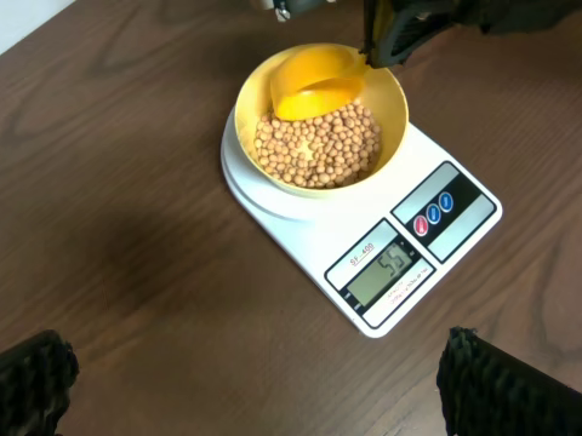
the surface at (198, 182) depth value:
0.350 meters
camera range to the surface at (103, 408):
0.284 meters
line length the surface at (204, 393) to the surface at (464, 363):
0.242 meters
